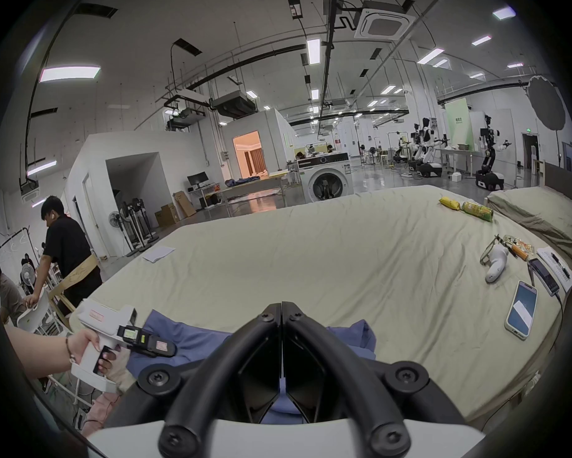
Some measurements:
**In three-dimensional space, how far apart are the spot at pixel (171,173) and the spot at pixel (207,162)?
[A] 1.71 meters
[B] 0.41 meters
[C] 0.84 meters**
[A] 1.71 meters

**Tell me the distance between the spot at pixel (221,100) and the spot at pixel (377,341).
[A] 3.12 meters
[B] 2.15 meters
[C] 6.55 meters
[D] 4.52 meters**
[C] 6.55 meters

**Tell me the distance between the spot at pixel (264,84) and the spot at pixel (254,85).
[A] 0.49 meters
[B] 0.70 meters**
[A] 0.49 meters

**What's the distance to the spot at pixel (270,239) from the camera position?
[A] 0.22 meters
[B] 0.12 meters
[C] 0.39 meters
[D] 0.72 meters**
[D] 0.72 meters

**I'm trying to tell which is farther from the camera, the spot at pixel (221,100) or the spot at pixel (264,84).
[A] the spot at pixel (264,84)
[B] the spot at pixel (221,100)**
[A] the spot at pixel (264,84)

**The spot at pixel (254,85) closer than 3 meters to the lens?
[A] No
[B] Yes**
[A] No

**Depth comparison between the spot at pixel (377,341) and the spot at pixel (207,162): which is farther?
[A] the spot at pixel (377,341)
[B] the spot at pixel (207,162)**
[B] the spot at pixel (207,162)

